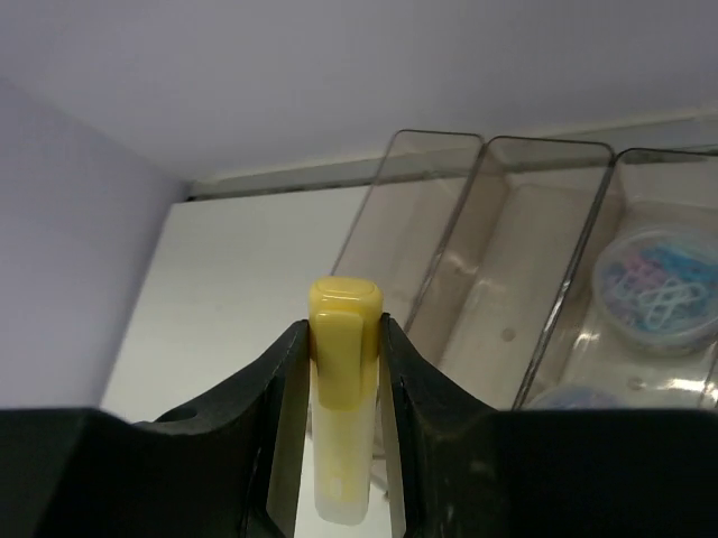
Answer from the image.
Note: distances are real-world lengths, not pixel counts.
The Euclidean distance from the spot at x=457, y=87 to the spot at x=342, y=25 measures 9 centimeters.
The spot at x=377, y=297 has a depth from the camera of 14 centimeters.
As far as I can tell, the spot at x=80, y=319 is 56 centimeters from the camera.
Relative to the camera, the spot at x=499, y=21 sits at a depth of 25 centimeters.
